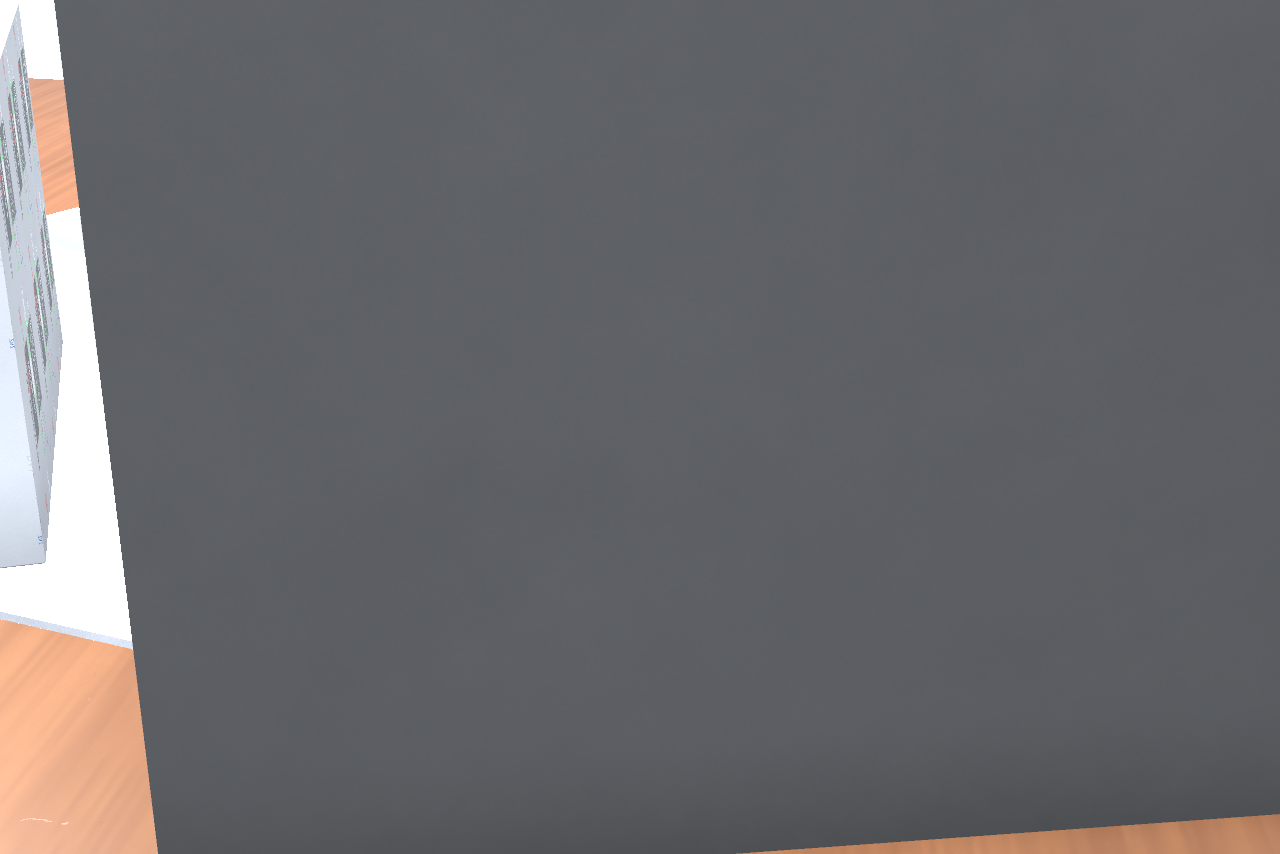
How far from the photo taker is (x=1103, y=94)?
0.33 metres

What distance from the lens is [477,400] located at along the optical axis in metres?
0.34

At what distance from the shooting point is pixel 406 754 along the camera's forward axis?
0.37 m

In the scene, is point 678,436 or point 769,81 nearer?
point 769,81

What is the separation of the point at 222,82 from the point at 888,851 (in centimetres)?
25.2

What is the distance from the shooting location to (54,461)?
60.1 cm

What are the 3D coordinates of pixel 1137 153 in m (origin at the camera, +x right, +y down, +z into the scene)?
(0.108, -0.059, 0.337)

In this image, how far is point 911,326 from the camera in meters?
0.35

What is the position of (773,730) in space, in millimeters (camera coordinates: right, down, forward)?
(33, 75, 385)

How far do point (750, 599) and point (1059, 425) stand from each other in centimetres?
8.3

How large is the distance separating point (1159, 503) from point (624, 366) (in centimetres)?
13.6

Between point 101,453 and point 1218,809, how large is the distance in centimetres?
42.3

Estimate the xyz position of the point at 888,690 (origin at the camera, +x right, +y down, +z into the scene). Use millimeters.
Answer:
(61, 65, 385)

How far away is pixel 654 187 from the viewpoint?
32.5 cm

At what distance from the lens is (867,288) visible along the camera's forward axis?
341 millimetres

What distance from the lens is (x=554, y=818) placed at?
38.6 cm

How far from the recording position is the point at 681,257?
0.33 meters

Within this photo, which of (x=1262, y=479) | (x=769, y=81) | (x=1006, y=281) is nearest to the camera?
(x=769, y=81)

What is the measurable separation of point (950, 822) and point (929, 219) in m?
0.16

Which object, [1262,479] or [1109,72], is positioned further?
[1262,479]

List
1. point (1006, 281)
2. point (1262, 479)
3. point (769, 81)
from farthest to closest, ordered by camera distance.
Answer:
point (1262, 479) > point (1006, 281) > point (769, 81)

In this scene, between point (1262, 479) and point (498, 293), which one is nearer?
point (498, 293)

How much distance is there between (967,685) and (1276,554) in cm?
8.3
